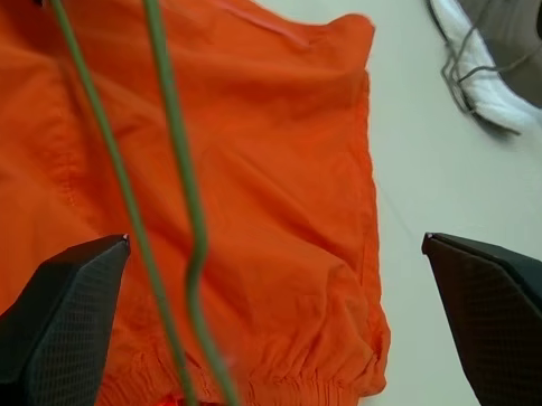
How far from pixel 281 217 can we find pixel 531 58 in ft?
1.308

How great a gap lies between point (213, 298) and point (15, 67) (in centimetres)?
14.0

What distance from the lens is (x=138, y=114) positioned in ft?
0.731

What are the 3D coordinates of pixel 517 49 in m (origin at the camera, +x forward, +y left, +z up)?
(0.512, -0.272, 0.170)

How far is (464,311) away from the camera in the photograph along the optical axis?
9.0 cm

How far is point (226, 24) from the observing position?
314 millimetres

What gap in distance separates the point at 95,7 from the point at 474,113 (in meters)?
0.457

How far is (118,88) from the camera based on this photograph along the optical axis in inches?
8.93

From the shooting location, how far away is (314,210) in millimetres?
290

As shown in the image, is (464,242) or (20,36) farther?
(20,36)

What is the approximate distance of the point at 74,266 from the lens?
7.2 centimetres

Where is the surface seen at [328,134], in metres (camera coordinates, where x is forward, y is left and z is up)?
(0.348, -0.044, 0.053)

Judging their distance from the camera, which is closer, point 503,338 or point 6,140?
point 503,338

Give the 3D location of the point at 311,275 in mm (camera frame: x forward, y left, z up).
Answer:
(229, -20, -37)

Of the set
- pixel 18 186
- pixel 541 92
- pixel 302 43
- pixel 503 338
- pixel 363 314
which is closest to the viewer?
pixel 503 338

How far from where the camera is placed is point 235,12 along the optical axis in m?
0.324

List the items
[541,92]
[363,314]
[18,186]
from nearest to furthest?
[18,186], [363,314], [541,92]

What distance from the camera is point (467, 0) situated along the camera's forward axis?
551 millimetres

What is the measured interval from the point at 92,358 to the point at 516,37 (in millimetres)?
571

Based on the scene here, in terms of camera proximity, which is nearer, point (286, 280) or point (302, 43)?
point (286, 280)

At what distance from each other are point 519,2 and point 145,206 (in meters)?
0.506

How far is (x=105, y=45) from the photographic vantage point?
9.04 inches

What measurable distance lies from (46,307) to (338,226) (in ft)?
0.820
